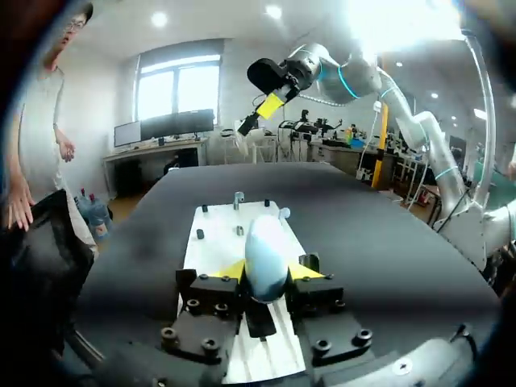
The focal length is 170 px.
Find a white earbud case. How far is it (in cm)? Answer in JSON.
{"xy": [267, 243], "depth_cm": 8.6}
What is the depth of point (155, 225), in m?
0.27
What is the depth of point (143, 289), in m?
0.14
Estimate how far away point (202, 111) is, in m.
2.04
